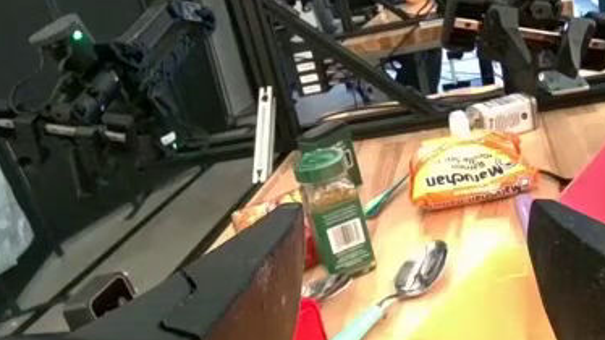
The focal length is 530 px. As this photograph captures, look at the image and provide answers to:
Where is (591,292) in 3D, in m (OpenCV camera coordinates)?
(0.045, 0.019, 0.078)

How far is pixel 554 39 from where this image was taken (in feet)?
1.699

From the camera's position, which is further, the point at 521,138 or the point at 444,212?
the point at 521,138

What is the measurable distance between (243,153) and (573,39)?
0.534 metres

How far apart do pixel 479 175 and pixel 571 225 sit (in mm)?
438

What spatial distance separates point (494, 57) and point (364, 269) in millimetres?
258

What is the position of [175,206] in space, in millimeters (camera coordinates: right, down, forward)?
(-171, 49, 763)

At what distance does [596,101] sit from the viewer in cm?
66.7

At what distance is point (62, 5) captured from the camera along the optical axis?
3.521 m

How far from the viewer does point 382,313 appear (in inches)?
15.30

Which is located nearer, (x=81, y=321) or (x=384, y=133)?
(x=81, y=321)

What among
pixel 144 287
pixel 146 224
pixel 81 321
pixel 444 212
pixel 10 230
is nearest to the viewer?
pixel 81 321

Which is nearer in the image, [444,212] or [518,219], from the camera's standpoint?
[518,219]

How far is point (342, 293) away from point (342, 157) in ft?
0.366

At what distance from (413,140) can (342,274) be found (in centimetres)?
33.8

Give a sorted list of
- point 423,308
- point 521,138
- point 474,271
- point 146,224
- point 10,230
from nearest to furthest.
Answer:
point 474,271 < point 423,308 < point 521,138 < point 146,224 < point 10,230

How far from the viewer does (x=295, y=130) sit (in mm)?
818

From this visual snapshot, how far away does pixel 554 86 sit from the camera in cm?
69.1

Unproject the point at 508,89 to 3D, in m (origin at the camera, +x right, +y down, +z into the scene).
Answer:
(0.286, -0.111, 0.695)

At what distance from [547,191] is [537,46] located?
158 millimetres

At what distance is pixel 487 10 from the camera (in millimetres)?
507

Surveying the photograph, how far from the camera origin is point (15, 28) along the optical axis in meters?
3.270

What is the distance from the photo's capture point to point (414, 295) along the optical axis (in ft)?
1.322
